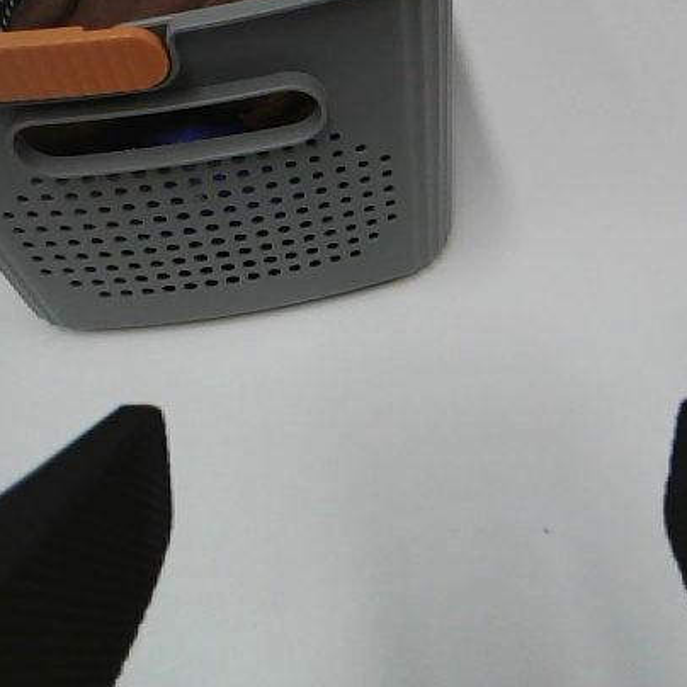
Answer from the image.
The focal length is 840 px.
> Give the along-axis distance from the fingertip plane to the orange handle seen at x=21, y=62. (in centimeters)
19.2
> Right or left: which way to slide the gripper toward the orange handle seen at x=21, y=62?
left
